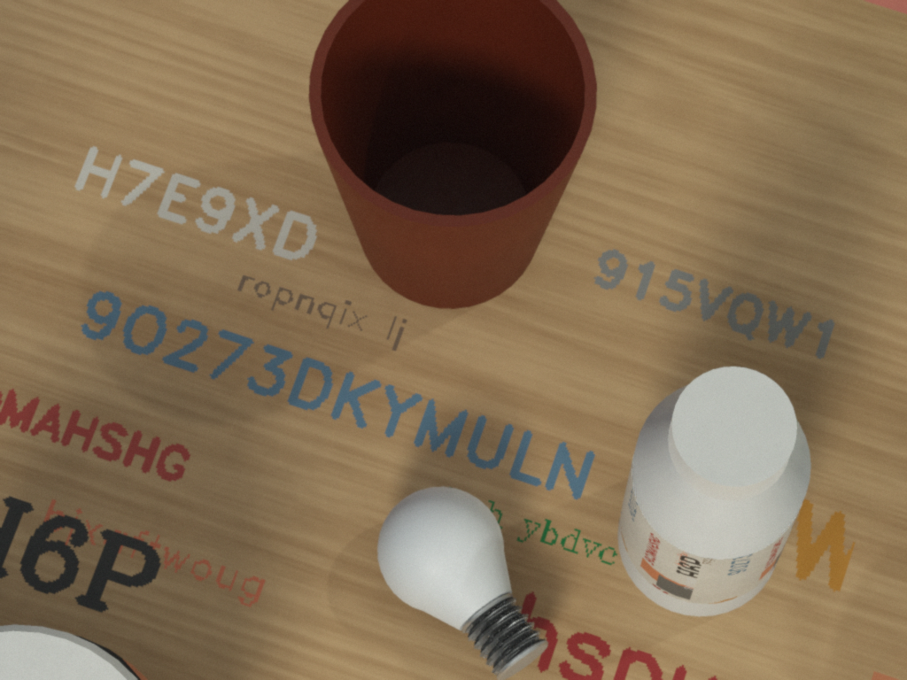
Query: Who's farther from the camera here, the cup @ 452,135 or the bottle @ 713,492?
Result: The cup lies farther out.
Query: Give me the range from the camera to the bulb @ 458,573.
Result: Approximately 87.3cm.
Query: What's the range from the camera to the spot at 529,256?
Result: Looks like 90.7cm.
